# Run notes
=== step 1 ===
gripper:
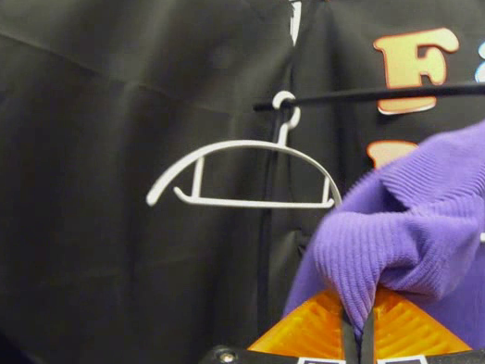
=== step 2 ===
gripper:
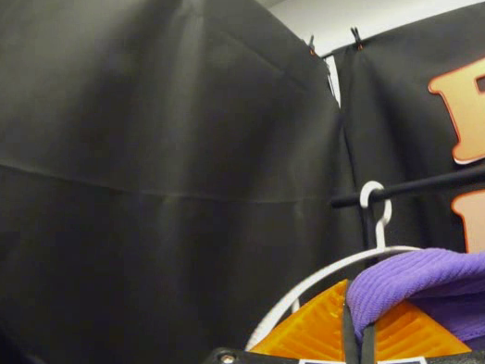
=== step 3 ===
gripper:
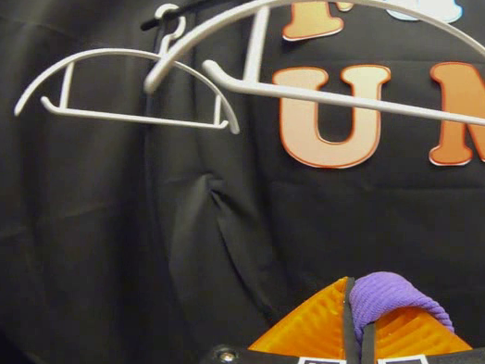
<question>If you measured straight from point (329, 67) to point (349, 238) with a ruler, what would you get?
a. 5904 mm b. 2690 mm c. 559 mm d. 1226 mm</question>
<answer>c.</answer>
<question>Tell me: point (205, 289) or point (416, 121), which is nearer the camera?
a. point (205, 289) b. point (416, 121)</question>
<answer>b.</answer>
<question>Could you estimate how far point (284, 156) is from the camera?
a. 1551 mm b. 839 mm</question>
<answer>b.</answer>
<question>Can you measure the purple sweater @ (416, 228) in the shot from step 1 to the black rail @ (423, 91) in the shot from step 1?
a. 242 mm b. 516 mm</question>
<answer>a.</answer>
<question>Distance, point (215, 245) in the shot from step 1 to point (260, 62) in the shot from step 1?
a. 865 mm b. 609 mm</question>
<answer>b.</answer>
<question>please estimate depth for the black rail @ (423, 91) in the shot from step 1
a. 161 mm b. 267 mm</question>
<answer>b.</answer>
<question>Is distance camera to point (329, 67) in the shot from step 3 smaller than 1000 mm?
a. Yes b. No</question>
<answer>a.</answer>
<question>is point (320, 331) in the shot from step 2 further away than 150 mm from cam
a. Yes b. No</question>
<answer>b.</answer>
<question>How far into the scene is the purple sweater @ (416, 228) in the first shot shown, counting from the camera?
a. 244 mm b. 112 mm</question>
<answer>b.</answer>
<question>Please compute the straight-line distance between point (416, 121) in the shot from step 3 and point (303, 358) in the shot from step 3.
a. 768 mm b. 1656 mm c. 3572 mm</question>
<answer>a.</answer>
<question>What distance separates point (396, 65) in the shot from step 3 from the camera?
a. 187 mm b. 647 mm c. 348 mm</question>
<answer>b.</answer>
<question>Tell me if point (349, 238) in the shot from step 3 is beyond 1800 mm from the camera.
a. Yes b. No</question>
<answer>b.</answer>
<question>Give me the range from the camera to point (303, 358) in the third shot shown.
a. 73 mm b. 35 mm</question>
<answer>a.</answer>
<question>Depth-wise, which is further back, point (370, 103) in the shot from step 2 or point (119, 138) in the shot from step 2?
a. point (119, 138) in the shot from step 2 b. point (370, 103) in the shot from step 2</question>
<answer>b.</answer>
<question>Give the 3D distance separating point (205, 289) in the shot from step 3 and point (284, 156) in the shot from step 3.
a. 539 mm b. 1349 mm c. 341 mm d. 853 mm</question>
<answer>a.</answer>
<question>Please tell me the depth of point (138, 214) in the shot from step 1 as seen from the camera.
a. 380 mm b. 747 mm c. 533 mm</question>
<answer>c.</answer>
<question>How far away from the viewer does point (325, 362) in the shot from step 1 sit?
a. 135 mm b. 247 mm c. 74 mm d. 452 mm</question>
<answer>c.</answer>
